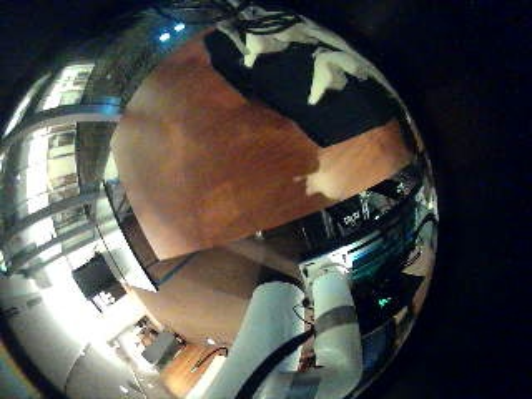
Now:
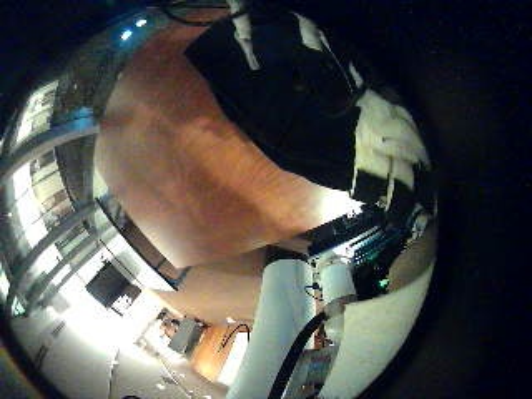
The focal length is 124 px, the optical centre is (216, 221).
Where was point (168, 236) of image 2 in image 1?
[157, 220]
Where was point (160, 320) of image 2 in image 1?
[139, 326]
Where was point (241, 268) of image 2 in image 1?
[231, 286]
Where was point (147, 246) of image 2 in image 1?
[144, 247]
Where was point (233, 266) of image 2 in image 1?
[223, 283]
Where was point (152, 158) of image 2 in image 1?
[160, 139]
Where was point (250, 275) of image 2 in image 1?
[237, 296]
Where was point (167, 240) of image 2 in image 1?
[155, 224]
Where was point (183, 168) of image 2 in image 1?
[184, 148]
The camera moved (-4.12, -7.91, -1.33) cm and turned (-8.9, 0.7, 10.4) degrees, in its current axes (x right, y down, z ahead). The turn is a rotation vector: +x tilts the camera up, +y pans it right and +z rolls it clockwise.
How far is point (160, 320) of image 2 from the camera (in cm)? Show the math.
Match in image 1: (139, 326)
Lens distortion: too large to triangulate
Estimated depth: about 590.6 cm
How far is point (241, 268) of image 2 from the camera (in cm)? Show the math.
Match in image 1: (231, 286)
Lens distortion: too large to triangulate
Estimated depth: about 151.5 cm
